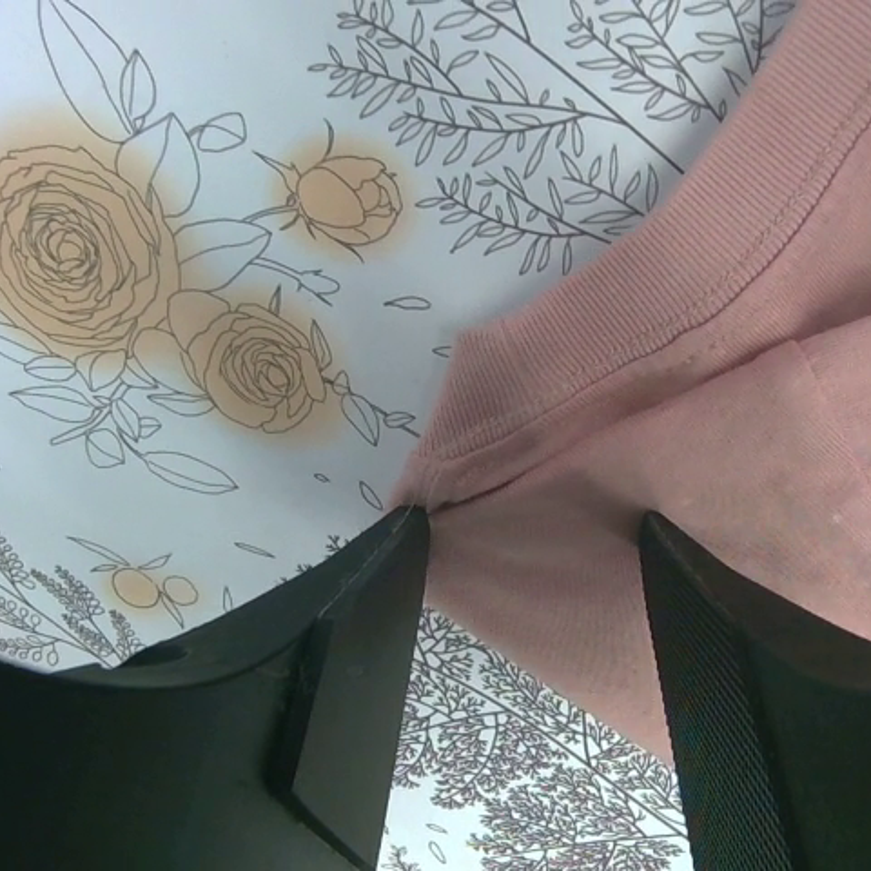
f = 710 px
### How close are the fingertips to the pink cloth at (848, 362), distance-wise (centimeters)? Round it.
7

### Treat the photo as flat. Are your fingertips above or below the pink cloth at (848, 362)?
below

